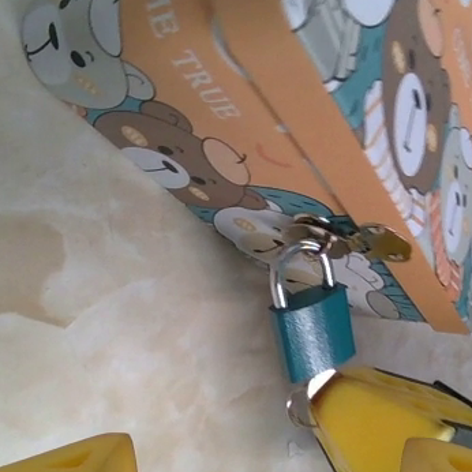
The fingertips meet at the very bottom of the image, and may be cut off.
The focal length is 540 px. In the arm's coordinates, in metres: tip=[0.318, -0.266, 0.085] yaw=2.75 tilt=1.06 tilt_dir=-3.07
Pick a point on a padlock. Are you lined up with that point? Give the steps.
Padlock: pixel (308, 326)
Spot straight below the gripper: (26, 397)
Error right in the image ≈ 0.062 m
Error up in the image ≈ 0.013 m
Image right, in the arm's axes = (cos(yaw), sin(yaw)) = (cos(2.75), sin(2.75)) = (-0.924, 0.382)
Image up, in the arm's axes = (-sin(yaw), cos(yaw)) = (-0.382, -0.924)
Move = error right × image right + error up × image up = 0.062 × (-0.924, 0.382) + 0.013 × (-0.382, -0.924) = (-0.062, 0.012) m
Goal = tip + move = (0.318, -0.266) + (-0.062, 0.012) = (0.256, -0.254) m
Distance to move = √((-0.062)² + 0.012²) = 0.063 m
Lined up (within 0.02 m)? 0.063 ≥ 0.02, so no
